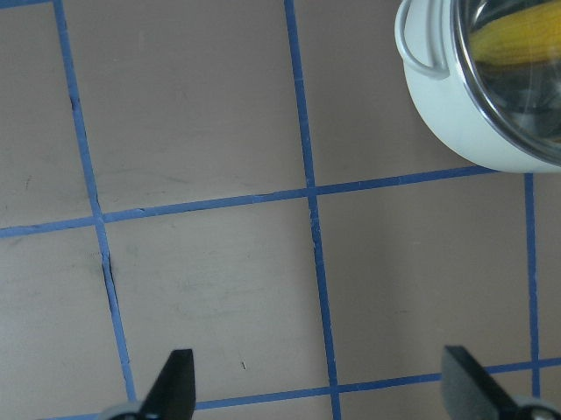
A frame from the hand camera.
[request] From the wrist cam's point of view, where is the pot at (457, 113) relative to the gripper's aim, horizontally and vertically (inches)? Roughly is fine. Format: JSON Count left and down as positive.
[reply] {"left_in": -5, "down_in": -5}
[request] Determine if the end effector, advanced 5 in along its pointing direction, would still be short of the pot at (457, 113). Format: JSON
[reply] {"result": true}
